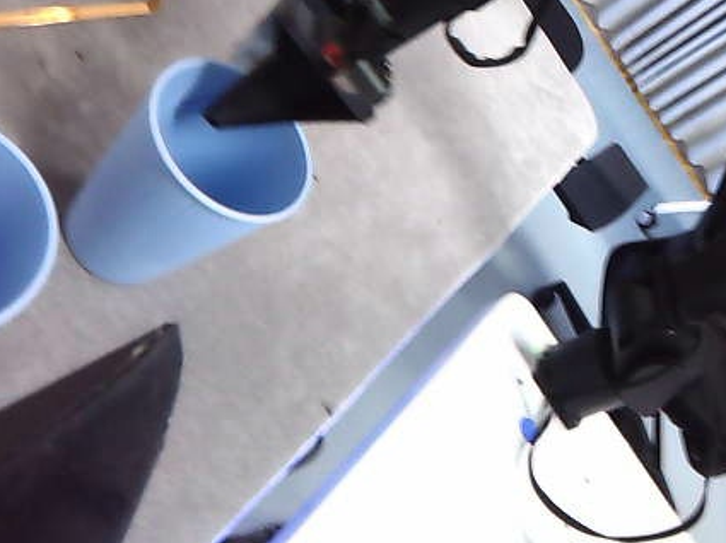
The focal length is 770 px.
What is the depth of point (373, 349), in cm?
50.0
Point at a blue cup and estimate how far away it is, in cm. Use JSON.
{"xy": [181, 186], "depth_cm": 32.1}
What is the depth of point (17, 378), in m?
0.342
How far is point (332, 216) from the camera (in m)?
0.532
